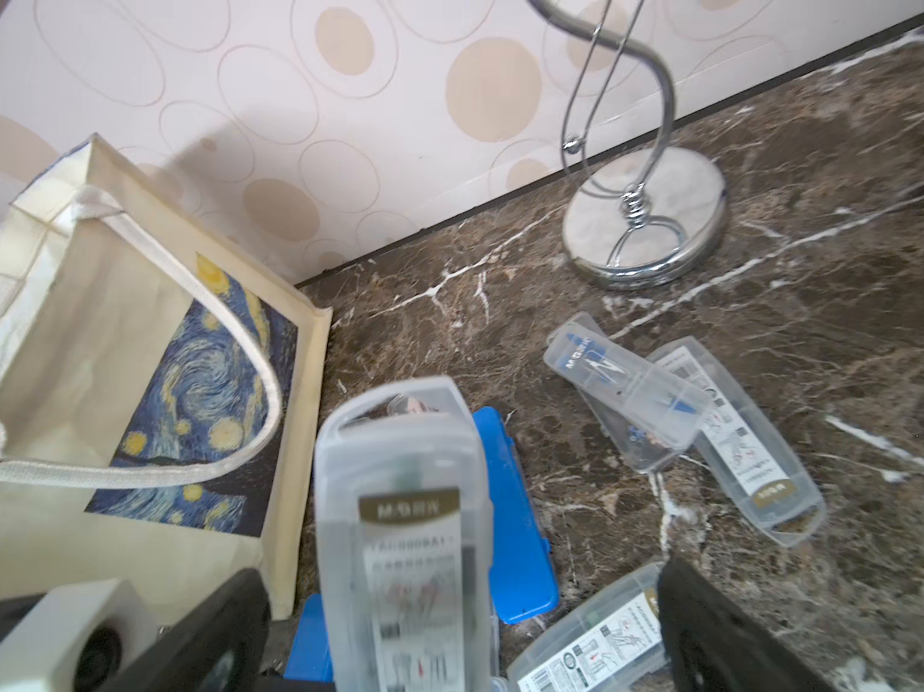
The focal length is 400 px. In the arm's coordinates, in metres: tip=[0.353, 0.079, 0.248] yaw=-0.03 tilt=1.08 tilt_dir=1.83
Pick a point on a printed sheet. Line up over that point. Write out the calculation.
Printed sheet: pixel (407, 535)
Where the gripper would land: (478, 588)
Offset right in the image ≈ -0.010 m
Offset up in the image ≈ 0.010 m
Image right, in the arm's axes = (cos(yaw), sin(yaw)) = (cos(-0.03), sin(-0.03)) = (1.000, -0.030)
Image up, in the arm's axes = (-sin(yaw), cos(yaw)) = (0.030, 1.000)
Move = offset right × image right + offset up × image up = -0.010 × (1.000, -0.030) + 0.010 × (0.030, 1.000) = (-0.010, 0.010) m
Goal = tip + move = (0.353, 0.079) + (-0.010, 0.010) = (0.343, 0.089) m
Length of the move = √((-0.010)² + 0.010²) = 0.014 m
Lined up already (within 0.02 m)? 0.014 < 0.02, so yes
